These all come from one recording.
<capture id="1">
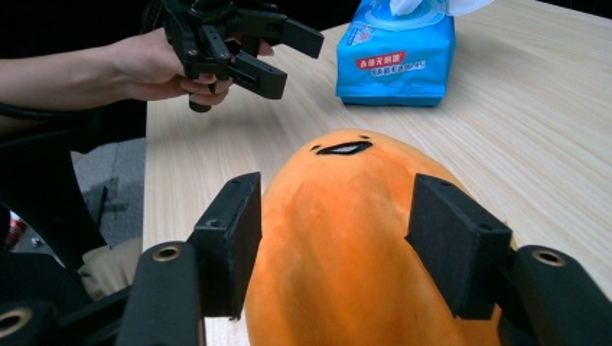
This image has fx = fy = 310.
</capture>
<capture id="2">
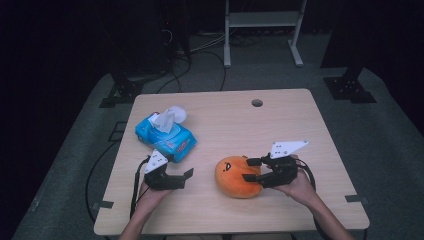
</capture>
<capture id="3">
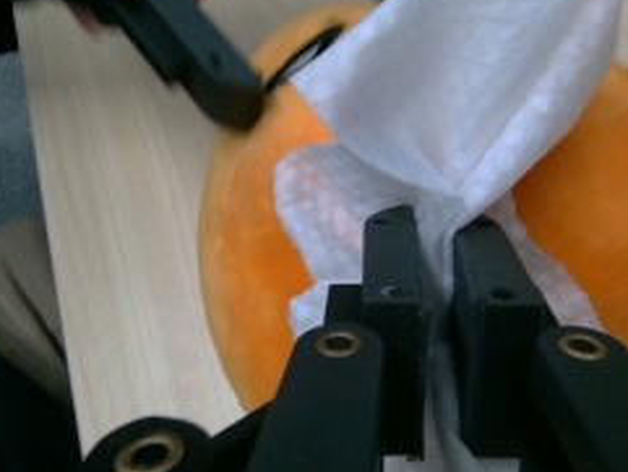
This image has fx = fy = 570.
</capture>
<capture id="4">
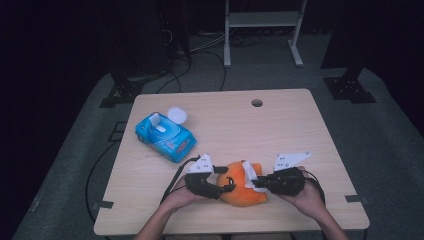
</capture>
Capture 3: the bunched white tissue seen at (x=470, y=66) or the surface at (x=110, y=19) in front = the bunched white tissue seen at (x=470, y=66)
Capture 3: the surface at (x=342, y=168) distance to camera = 109 mm
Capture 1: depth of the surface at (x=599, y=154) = 250 mm
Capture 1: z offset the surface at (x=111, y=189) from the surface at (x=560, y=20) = 953 mm
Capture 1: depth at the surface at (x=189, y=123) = 387 mm
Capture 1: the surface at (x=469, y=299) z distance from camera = 73 mm
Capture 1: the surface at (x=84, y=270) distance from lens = 368 mm
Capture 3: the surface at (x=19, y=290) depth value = 346 mm
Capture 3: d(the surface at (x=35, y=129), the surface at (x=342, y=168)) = 235 mm
